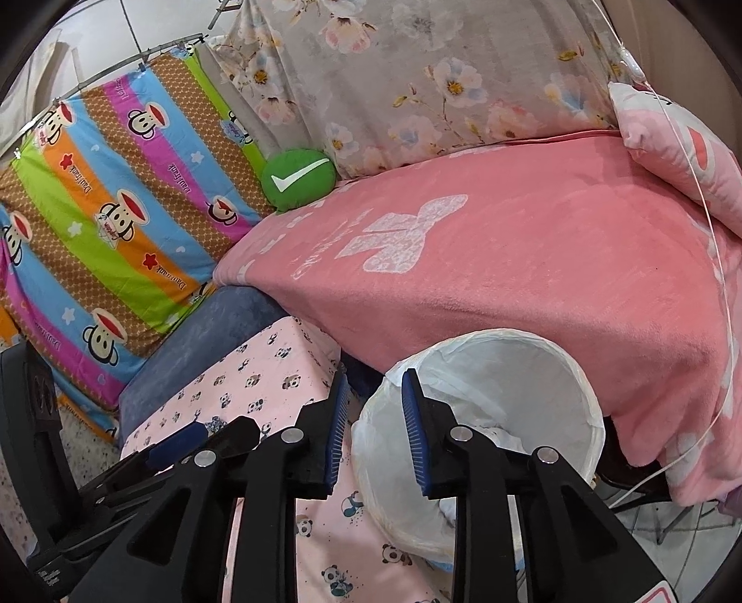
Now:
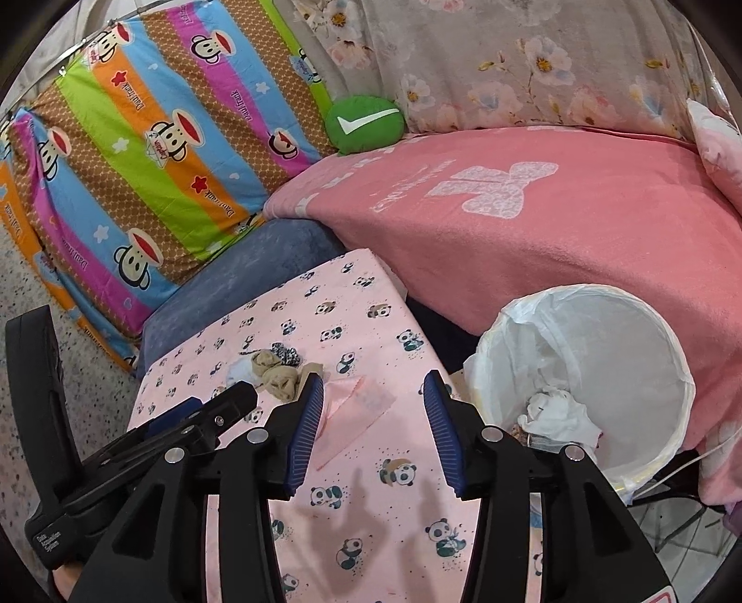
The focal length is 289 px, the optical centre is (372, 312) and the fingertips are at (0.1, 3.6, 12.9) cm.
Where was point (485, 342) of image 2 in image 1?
[366, 409]
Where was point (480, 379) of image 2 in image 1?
[358, 447]
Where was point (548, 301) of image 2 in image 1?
[437, 356]
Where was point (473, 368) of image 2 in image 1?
[353, 436]
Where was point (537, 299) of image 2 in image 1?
[421, 358]
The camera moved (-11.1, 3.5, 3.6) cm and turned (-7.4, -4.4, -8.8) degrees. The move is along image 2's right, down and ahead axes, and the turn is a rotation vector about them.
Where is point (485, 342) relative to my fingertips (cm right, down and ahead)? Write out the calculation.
In image 1: (366, 409)
Lens distortion: too large to triangulate
Depth by eye ≈ 27.6 cm
Right of the camera ≈ 11.4 cm
Down from the camera ≈ 3.0 cm
Offset = (right, down, depth) - fingertips = (11.4, 3.0, 27.6) - (0.1, 3.6, 12.9) = (11.3, -0.6, 14.7) cm
Between the fingers? no
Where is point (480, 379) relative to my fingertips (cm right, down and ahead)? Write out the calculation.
In image 1: (358, 447)
Lens distortion: too large to triangulate
Depth by eye ≈ 25.0 cm
Right of the camera ≈ 10.0 cm
Down from the camera ≈ 6.2 cm
Offset = (right, down, depth) - fingertips = (10.0, 6.2, 25.0) - (0.1, 3.6, 12.9) = (9.9, 2.6, 12.1) cm
Between the fingers? no
